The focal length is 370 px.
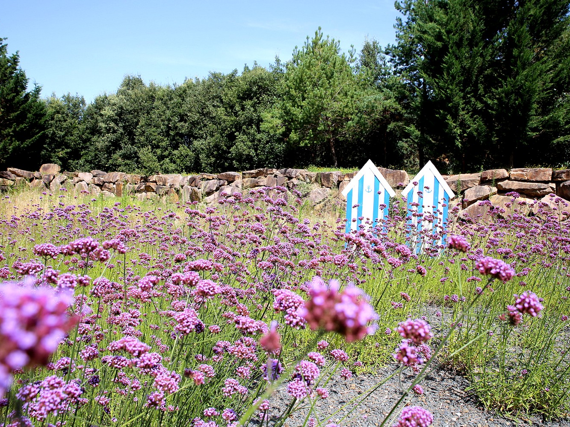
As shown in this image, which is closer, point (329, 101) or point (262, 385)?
point (262, 385)

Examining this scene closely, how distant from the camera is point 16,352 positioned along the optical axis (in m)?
0.41

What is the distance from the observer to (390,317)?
3.68 metres

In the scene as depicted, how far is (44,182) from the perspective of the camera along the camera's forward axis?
1541 centimetres

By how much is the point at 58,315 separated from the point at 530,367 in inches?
126

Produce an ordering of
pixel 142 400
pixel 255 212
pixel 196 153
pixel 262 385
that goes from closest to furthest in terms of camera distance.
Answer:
pixel 142 400, pixel 262 385, pixel 255 212, pixel 196 153

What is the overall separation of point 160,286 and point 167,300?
0.61 ft

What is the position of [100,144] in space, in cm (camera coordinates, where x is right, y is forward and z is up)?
(-1330, 2657, 495)

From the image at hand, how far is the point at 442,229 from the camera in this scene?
5599 mm

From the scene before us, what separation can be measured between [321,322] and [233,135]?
23.9 metres

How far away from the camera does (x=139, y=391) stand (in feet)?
6.98

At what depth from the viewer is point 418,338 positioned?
4.17 ft

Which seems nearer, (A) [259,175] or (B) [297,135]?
(A) [259,175]

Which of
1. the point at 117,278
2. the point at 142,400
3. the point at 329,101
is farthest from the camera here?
the point at 329,101

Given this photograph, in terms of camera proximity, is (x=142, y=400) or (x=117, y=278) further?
(x=117, y=278)

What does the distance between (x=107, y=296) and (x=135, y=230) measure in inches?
73.3

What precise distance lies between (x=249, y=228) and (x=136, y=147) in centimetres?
2565

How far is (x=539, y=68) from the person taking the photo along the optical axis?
1246cm

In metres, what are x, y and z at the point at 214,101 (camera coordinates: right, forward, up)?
(-4.86, 25.20, 7.70)

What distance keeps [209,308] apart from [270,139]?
20.1 metres

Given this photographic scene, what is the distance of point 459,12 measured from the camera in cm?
1458

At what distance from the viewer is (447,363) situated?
3.14m

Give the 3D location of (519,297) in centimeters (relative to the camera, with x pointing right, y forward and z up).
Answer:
(92, 142, -33)
